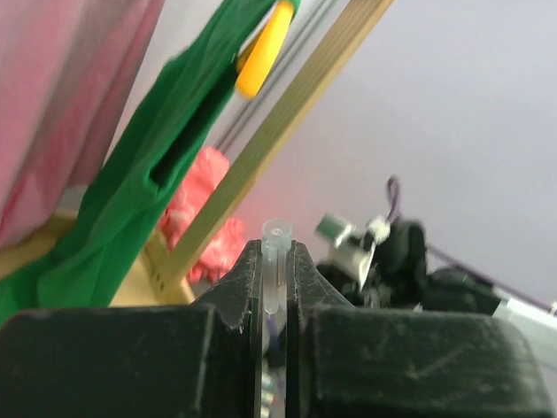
**Report the depth value at point (328, 154). (Unit: inches) Digits only.**
32.5

**Okay, point (518, 192) versus point (184, 377): which one's closer to the camera?**
point (184, 377)

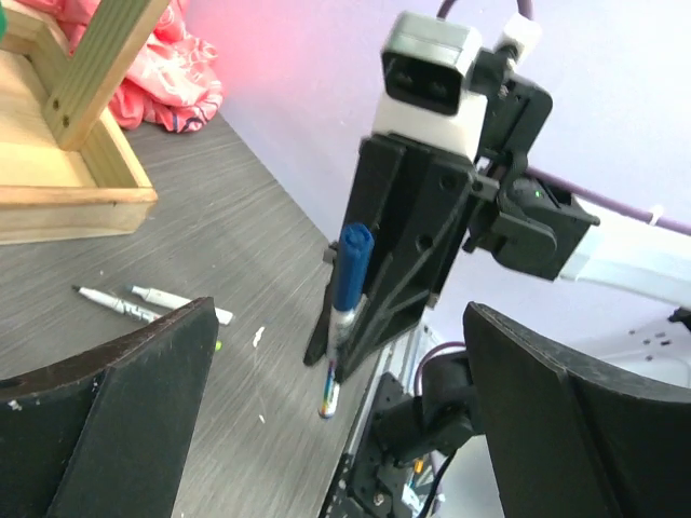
**Report the depth value at point (310, 256). (Unit: inches) Digits only.**
24.9

**Okay, point (635, 411) versus point (591, 112): which one's closer to the camera?**
point (635, 411)

